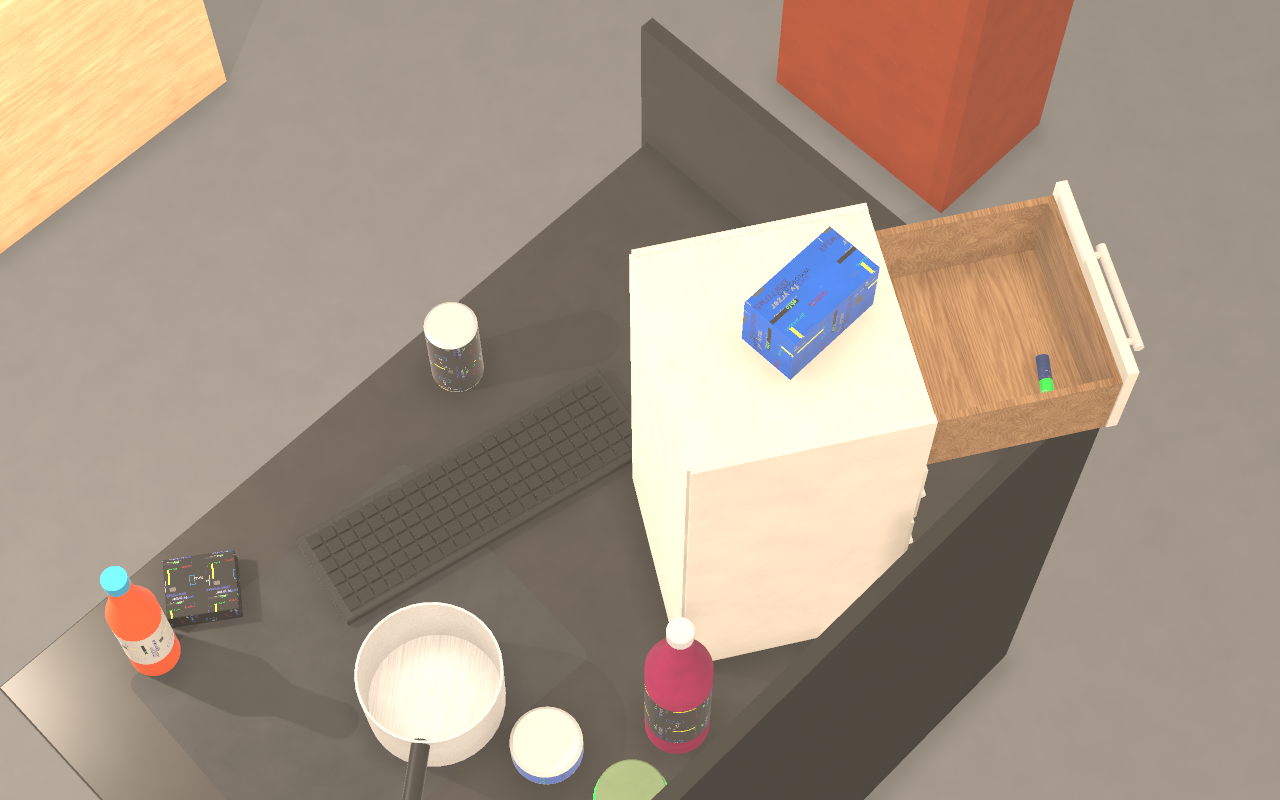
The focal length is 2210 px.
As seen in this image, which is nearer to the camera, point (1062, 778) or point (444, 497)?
point (444, 497)

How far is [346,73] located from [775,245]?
1668 millimetres

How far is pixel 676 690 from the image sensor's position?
94.43 inches

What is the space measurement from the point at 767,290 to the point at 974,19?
1164 millimetres

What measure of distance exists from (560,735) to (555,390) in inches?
18.36

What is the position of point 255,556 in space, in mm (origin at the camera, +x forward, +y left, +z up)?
(2689, 468, -190)

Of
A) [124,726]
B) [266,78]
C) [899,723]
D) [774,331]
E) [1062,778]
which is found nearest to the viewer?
[774,331]

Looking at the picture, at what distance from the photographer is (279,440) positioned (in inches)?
135.22

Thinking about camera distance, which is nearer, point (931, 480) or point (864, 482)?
point (864, 482)

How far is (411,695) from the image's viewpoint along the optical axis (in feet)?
8.54

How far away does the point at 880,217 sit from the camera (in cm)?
261.7

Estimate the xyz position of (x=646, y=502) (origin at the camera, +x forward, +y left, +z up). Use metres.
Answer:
(2.619, -0.008, -0.121)

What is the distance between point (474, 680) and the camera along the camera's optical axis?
8.570 ft

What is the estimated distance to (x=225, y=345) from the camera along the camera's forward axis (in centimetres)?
351.1

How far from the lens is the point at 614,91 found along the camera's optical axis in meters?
3.73

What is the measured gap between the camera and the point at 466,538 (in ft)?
8.79

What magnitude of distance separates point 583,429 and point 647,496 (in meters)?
0.19
